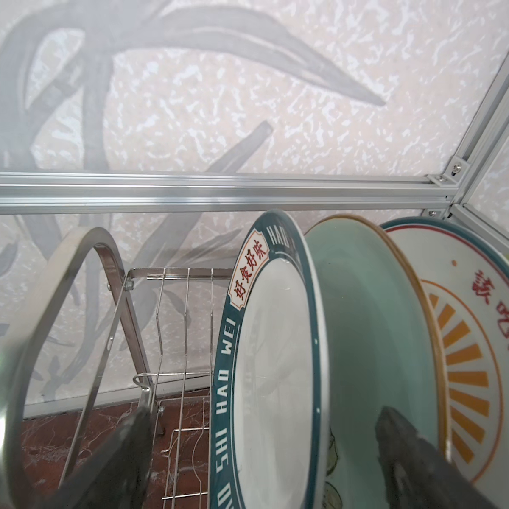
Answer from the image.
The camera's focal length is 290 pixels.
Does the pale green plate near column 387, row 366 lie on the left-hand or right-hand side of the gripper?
right
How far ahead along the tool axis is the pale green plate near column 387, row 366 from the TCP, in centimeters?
3.5
